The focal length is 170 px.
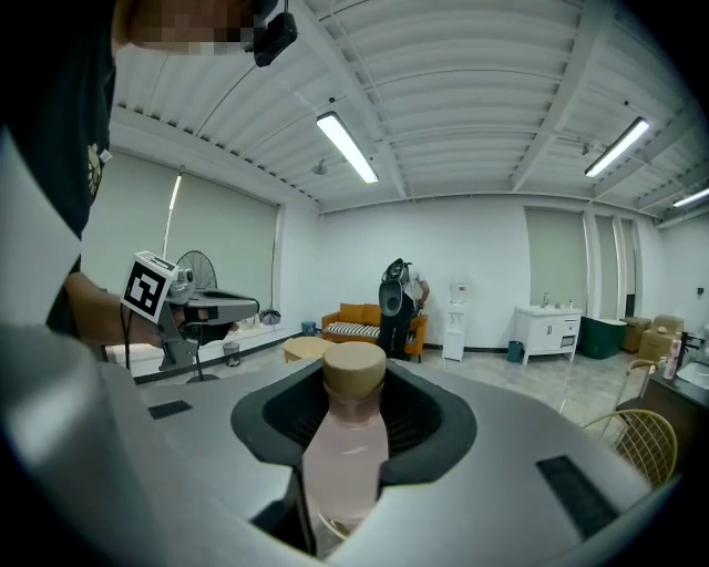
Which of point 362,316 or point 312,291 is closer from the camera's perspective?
point 362,316

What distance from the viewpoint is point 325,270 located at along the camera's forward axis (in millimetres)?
3652

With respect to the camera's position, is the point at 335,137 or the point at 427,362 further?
the point at 427,362

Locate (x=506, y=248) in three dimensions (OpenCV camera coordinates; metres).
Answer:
(2.468, -0.485, 2.202)

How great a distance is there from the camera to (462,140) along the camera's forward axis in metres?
1.50

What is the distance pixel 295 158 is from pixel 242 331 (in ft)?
8.76

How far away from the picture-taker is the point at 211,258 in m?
1.92

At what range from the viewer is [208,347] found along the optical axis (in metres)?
1.69

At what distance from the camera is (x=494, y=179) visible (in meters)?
2.10

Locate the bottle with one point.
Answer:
[347, 442]

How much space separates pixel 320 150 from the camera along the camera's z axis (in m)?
1.89

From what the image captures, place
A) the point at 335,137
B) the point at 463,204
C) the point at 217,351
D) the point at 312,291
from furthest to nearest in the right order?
the point at 312,291 > the point at 463,204 > the point at 217,351 > the point at 335,137

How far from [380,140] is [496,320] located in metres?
3.08

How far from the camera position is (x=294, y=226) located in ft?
10.02

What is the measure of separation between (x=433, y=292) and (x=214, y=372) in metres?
3.47

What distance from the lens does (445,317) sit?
2344 millimetres

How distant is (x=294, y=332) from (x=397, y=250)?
8.365 feet

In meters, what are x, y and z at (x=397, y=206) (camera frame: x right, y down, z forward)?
(0.782, -1.380, 3.050)
